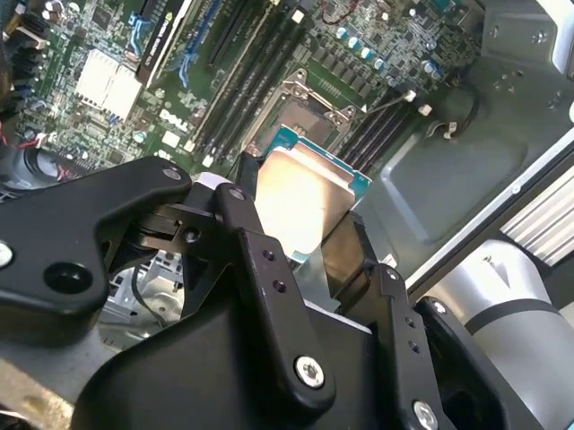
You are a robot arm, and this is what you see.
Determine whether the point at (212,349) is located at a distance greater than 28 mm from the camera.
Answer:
Yes
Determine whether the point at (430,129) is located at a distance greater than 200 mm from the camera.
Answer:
Yes
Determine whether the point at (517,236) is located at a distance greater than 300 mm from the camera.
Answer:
Yes
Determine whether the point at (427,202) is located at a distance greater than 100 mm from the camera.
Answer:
Yes
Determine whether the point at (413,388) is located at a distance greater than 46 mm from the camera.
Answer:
Yes
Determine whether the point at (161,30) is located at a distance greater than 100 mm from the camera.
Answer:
Yes
